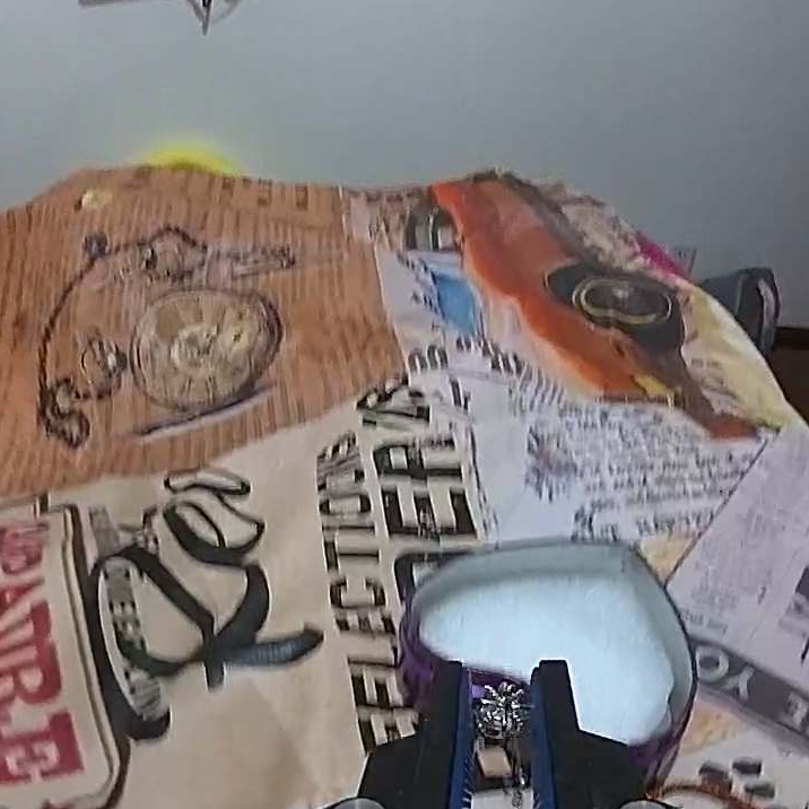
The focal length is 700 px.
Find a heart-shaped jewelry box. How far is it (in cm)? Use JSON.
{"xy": [548, 638], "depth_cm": 23.7}
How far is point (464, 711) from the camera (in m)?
0.115
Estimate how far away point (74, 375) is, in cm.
46.0
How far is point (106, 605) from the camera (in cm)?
25.0
